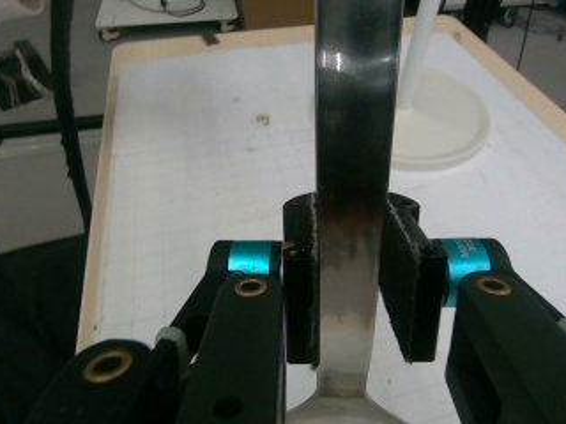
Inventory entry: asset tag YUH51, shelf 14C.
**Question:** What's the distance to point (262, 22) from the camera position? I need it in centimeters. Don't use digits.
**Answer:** One hundred eighty-one centimetres

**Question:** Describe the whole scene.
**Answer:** Two black gripper fingers with bright blue-green joints are closed around a flat, shiny metal handle that widens at the bottom. Behind them is a table with a white surface and a pale wooden edge, and a round white base with a white pole stands on it. Dark equipment and a grey floor can be seen around the table.

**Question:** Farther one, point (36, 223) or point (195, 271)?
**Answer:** Point (36, 223)

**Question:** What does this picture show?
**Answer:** A black robotic gripper holds a shiny metal utensil upright above a white-topped table.

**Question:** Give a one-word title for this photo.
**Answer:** Gripper

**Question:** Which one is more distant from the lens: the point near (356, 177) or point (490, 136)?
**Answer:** Point (490, 136)

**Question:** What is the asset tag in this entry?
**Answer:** YUH51

